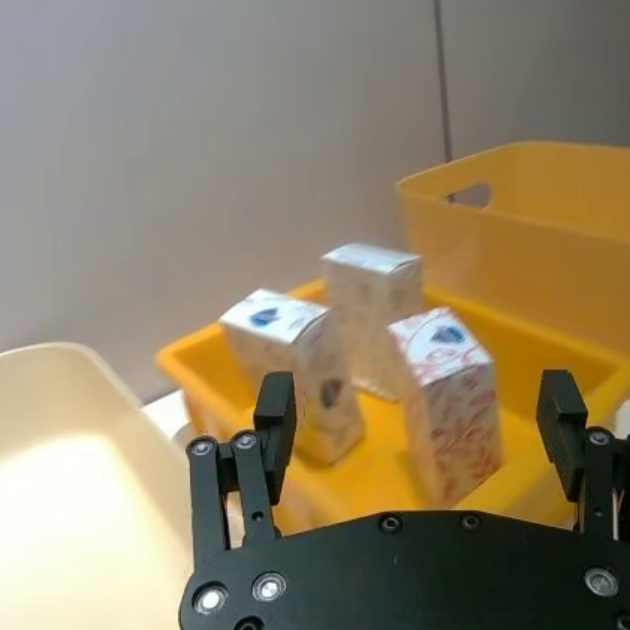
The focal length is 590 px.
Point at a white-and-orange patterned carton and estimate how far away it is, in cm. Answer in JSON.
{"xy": [277, 332], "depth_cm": 31.8}
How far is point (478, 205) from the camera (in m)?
0.66
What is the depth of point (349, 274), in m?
0.40
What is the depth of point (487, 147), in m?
0.65
